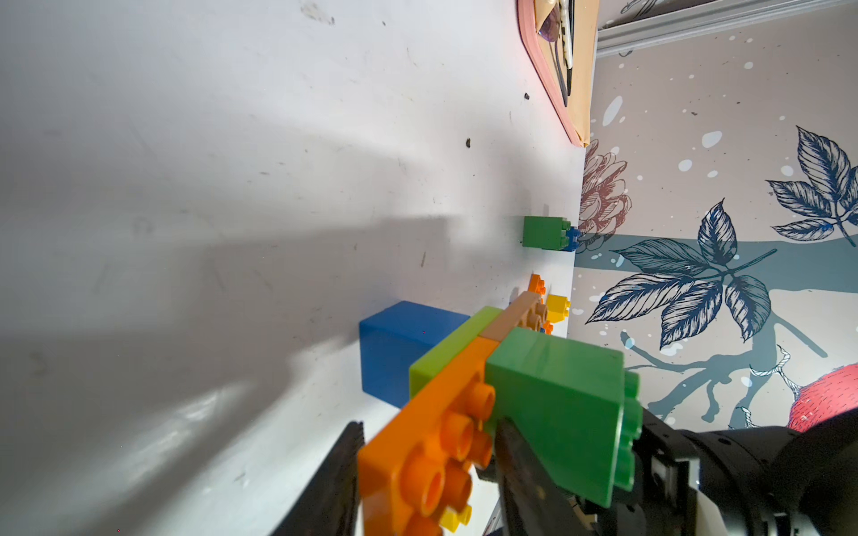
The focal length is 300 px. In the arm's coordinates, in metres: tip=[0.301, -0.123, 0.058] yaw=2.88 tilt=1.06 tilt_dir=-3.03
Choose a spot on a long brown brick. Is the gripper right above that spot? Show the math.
Long brown brick: at (507, 320)
Spot straight below the gripper: (427, 432)
Error right in the image ~ 0.050 m
Error up in the image ~ 0.022 m
Image right, in the arm's axes = (cos(yaw), sin(yaw)) = (cos(2.88), sin(2.88)) = (-0.966, 0.259)
Image up, in the arm's axes = (-sin(yaw), cos(yaw)) = (-0.259, -0.966)
Move = error right * image right + error up * image up = 0.050 * (-0.966, 0.259) + 0.022 * (-0.259, -0.966) = (-0.054, -0.008) m
Goal = tip + move = (0.301, -0.123) + (-0.054, -0.008) = (0.247, -0.131) m
Distance to move = sqrt((-0.054)**2 + (-0.008)**2) = 0.055 m
Lined up (within 0.02 m)? 0.055 >= 0.02, so no
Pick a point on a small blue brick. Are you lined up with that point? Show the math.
Small blue brick: at (399, 347)
Spot straight below the gripper: (427, 432)
Error right in the image ~ 0.019 m, after correcting for the viewing angle (in raw pixels, the point is left of the landing spot)
Error up in the image ~ 0.013 m
Image right, in the arm's axes = (cos(yaw), sin(yaw)) = (cos(2.88), sin(2.88)) = (-0.966, 0.259)
Image up, in the arm's axes = (-sin(yaw), cos(yaw)) = (-0.259, -0.966)
Move = error right * image right + error up * image up = 0.019 * (-0.966, 0.259) + 0.013 * (-0.259, -0.966) = (-0.022, -0.008) m
Goal = tip + move = (0.301, -0.123) + (-0.022, -0.008) = (0.279, -0.131) m
Distance to move = sqrt((-0.022)**2 + (-0.008)**2) = 0.023 m
Lined up (within 0.02 m)? 0.023 >= 0.02, so no
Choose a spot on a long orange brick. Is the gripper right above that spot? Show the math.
Long orange brick: at (418, 468)
Spot straight below the gripper: (427, 432)
Error right in the image ~ -0.026 m
Error up in the image ~ 0.013 m, after correcting for the viewing angle (in raw pixels, the point is below the landing spot)
Image right, in the arm's axes = (cos(yaw), sin(yaw)) = (cos(2.88), sin(2.88)) = (-0.966, 0.259)
Image up, in the arm's axes = (-sin(yaw), cos(yaw)) = (-0.259, -0.966)
Move = error right * image right + error up * image up = -0.026 * (-0.966, 0.259) + 0.013 * (-0.259, -0.966) = (0.022, -0.019) m
Goal = tip + move = (0.301, -0.123) + (0.022, -0.019) = (0.323, -0.142) m
Distance to move = sqrt(0.022**2 + (-0.019)**2) = 0.029 m
Lined up (within 0.02 m)? 0.029 >= 0.02, so no
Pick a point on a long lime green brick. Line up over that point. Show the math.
Long lime green brick: at (447, 354)
Spot straight below the gripper: (427, 432)
Error right in the image ~ 0.014 m
Error up in the image ~ 0.018 m
Image right, in the arm's axes = (cos(yaw), sin(yaw)) = (cos(2.88), sin(2.88)) = (-0.966, 0.259)
Image up, in the arm's axes = (-sin(yaw), cos(yaw)) = (-0.259, -0.966)
Move = error right * image right + error up * image up = 0.014 * (-0.966, 0.259) + 0.018 * (-0.259, -0.966) = (-0.018, -0.014) m
Goal = tip + move = (0.301, -0.123) + (-0.018, -0.014) = (0.283, -0.137) m
Distance to move = sqrt((-0.018)**2 + (-0.014)**2) = 0.023 m
Lined up before moving (within 0.02 m)? 0.023 >= 0.02, so no
